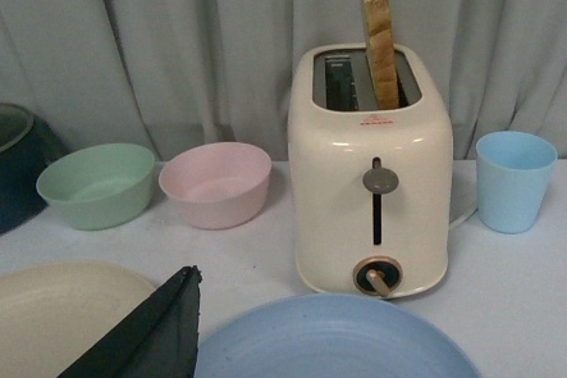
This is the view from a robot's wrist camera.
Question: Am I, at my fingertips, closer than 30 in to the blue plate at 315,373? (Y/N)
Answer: Y

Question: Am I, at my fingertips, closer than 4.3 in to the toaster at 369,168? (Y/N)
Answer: N

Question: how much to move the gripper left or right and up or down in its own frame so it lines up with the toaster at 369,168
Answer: right by 0.3 in, then down by 4.7 in

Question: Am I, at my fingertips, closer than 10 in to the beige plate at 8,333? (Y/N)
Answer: N

